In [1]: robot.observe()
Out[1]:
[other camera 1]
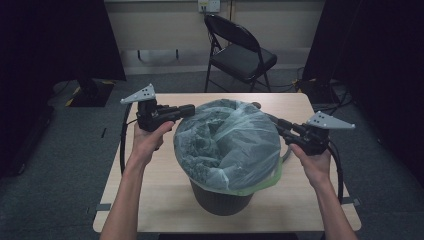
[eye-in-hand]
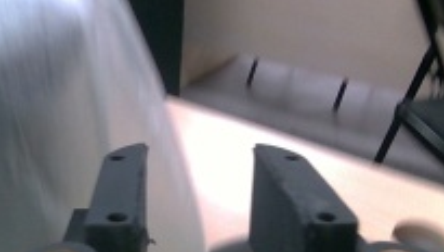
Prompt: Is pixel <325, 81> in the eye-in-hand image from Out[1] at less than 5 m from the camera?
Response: yep

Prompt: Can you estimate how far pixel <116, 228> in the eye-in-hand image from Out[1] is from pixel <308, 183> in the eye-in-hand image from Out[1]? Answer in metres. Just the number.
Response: 0.037

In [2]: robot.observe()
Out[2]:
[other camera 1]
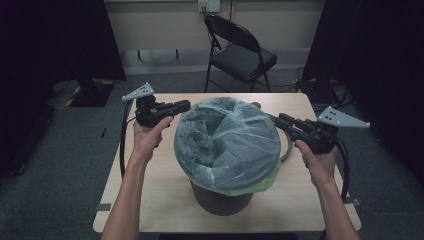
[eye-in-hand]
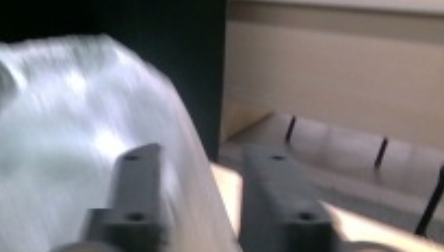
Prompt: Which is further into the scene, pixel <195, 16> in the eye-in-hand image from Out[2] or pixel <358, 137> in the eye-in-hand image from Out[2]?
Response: pixel <358, 137> in the eye-in-hand image from Out[2]

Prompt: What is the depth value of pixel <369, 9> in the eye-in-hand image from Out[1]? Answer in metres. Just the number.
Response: 1.545

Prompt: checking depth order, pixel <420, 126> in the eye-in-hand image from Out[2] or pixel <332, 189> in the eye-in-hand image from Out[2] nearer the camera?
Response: pixel <420, 126> in the eye-in-hand image from Out[2]

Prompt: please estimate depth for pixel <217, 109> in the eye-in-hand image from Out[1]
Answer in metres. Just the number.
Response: 2.019

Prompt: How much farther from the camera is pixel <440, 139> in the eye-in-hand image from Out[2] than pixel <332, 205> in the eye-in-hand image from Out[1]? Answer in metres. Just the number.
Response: 1.500

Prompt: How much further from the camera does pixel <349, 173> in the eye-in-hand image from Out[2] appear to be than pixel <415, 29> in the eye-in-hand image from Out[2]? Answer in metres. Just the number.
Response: 0.454

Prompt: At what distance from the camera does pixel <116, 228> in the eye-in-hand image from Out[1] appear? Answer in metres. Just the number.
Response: 0.073

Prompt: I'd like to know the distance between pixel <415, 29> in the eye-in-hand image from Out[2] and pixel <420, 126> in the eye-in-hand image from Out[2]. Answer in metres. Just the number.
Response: 0.313

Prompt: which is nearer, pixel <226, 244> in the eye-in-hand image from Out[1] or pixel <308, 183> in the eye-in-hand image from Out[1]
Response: pixel <308, 183> in the eye-in-hand image from Out[1]

